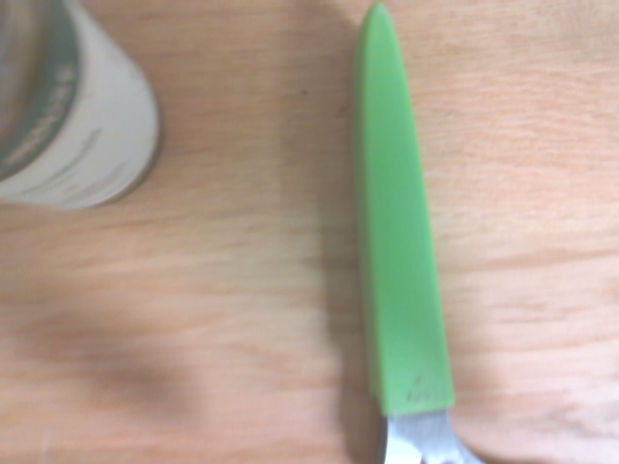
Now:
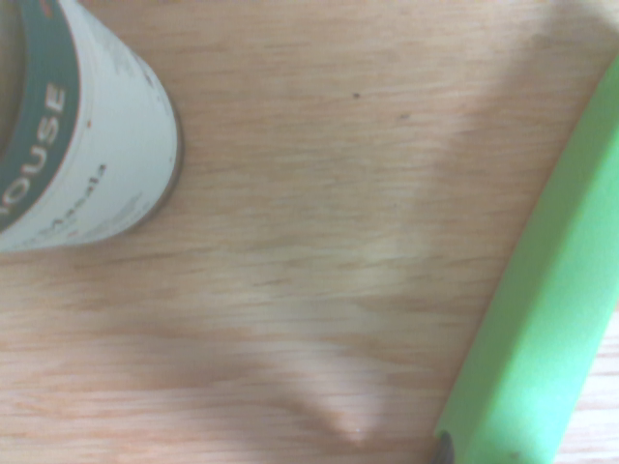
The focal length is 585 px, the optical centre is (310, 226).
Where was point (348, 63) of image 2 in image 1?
[297, 65]
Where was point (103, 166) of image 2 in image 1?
[98, 131]
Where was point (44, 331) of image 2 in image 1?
[43, 286]
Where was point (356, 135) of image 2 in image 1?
[304, 124]
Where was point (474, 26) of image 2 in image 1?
[399, 37]
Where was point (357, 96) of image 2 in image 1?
[305, 92]
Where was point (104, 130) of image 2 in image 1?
[98, 102]
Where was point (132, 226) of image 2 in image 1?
[117, 195]
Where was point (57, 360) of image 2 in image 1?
[53, 310]
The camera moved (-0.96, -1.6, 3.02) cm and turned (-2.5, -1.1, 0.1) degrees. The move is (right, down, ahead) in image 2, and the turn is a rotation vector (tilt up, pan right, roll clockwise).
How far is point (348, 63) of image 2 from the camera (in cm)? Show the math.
Match in image 1: (297, 65)
Lens distortion: small
Corrected for the turn = (297, 65) rotated by (2.5, 1.1, -0.1) degrees = (308, 37)
Disparity in x = 308 - 348 = -40 px
Pixels from centre = 308 - 310 = -2 px
Depth = (focal length × move right - pixels from centre × move ahead) / disparity = (585 × (-0.96) - (-2) × 3.02) / (-40) = (-561.6 - (-6.04)) / (-40) = -555.56 / (-40) = 13.9 cm
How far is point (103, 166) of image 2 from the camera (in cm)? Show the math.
Match in image 1: (98, 131)
Lens distortion: small
Corrected for the turn = (98, 131) rotated by (2.5, 1.1, -0.1) degrees = (109, 106)
Disparity in y = 106 - 166 = -60 px
Pixels from centre = 106 - 226 = -120 px
Depth = (focal length × move down - pixels from centre × move ahead) / disparity = (585 × (-1.6) - (-120) × 3.02) / (-60) = (-936 - (-362.4)) / (-60) = -573.6 / (-60) = 9.6 cm
